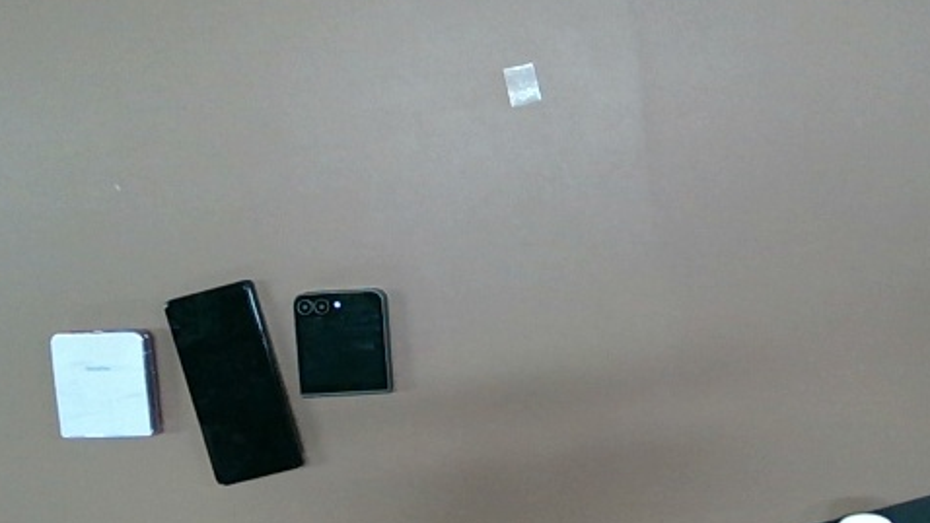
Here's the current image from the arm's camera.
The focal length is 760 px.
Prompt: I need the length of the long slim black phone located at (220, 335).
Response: 157 millimeters

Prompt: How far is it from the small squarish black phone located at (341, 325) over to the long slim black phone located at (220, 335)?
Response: 96 millimeters

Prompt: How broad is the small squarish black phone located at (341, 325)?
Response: 73 millimeters

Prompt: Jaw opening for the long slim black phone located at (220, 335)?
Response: 72 millimeters

